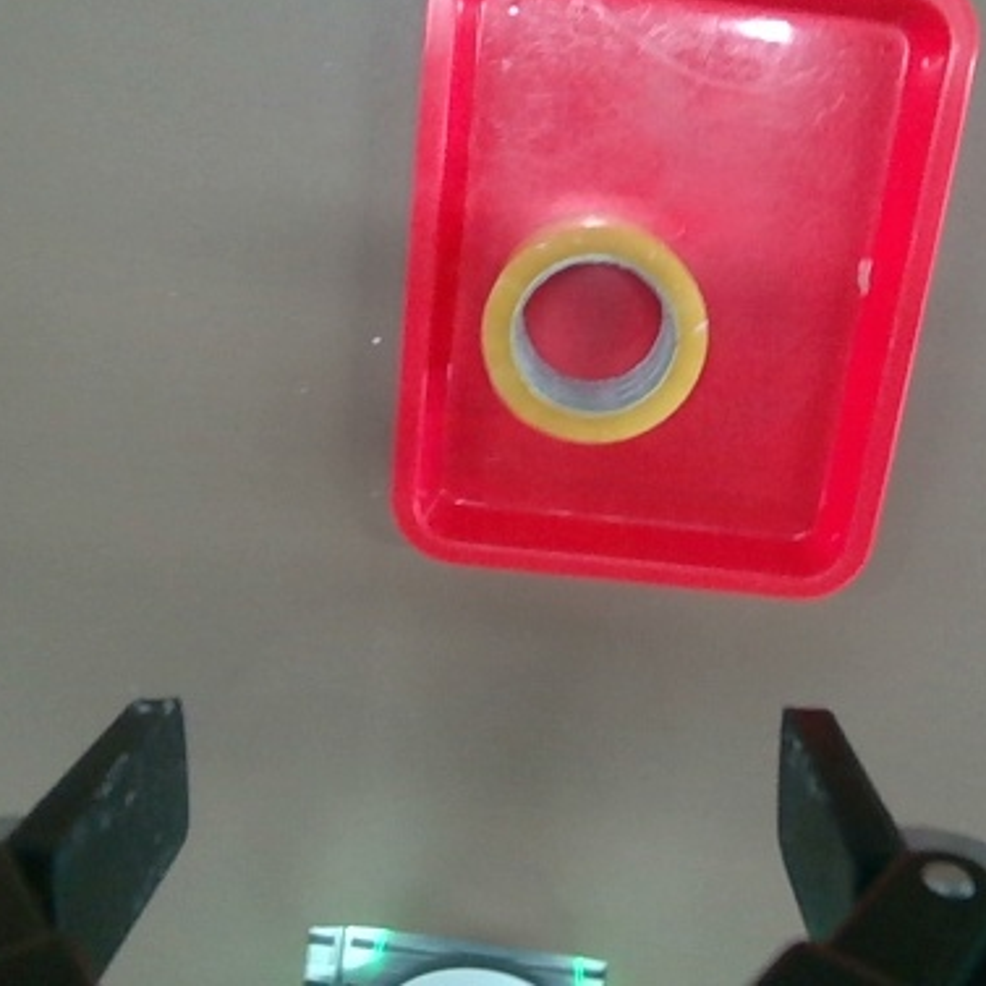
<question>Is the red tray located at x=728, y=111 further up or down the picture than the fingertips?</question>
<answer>In the picture, the red tray located at x=728, y=111 appears further up.</answer>
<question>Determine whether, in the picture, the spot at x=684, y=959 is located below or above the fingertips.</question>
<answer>The spot at x=684, y=959 appears below the fingertips in the picture.</answer>
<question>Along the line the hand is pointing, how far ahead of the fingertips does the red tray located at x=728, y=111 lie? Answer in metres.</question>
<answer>About 0.373 metres.</answer>
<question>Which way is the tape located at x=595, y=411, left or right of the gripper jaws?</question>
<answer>Hmm, right.</answer>
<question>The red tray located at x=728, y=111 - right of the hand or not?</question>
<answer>Yes.</answer>
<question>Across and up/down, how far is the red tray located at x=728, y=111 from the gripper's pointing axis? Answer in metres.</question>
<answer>The gripper should go 0.101 metres right and 0.146 metres up.</answer>
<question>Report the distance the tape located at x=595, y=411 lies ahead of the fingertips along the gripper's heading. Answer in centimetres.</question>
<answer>35.3 centimetres.</answer>
